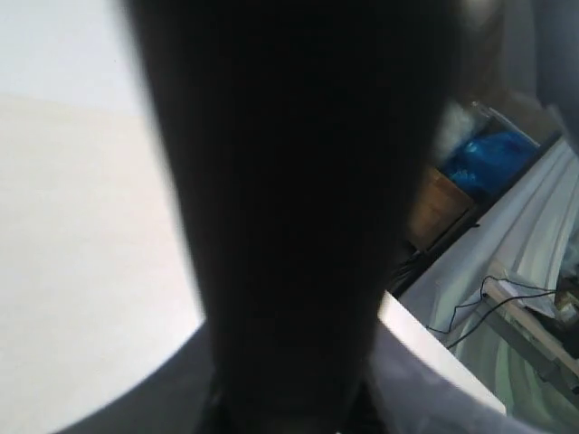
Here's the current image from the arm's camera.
d_depth(the blue bag located at (492, 154), point (393, 408)): 305.6 cm
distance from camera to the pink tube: No pink tube in view
distance from camera to point (64, 96): 58.7 cm
